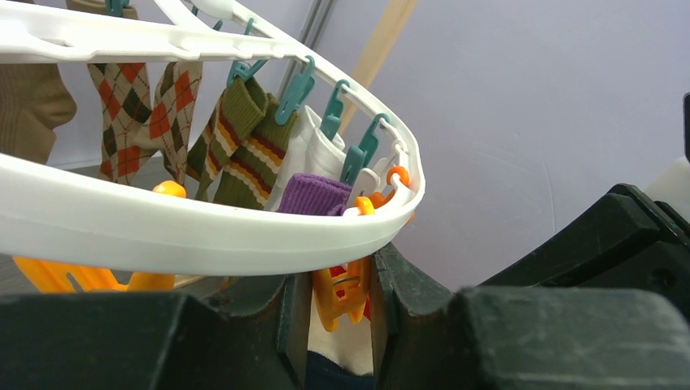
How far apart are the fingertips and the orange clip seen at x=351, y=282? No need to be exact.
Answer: 1 inch
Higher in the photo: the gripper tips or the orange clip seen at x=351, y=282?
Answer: the gripper tips
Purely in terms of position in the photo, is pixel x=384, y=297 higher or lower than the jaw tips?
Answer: lower
